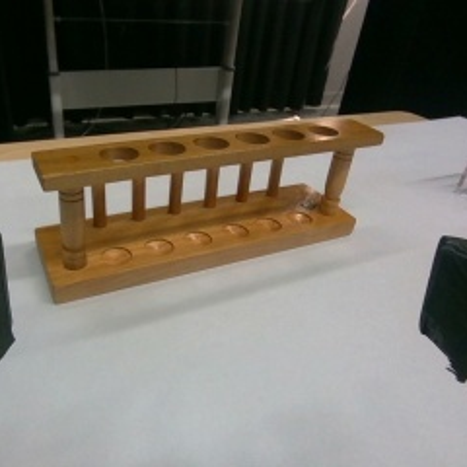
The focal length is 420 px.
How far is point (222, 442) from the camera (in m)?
0.19
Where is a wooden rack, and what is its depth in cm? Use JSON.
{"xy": [107, 253], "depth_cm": 28.0}
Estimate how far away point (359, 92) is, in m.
1.53
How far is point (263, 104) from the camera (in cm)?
252.5
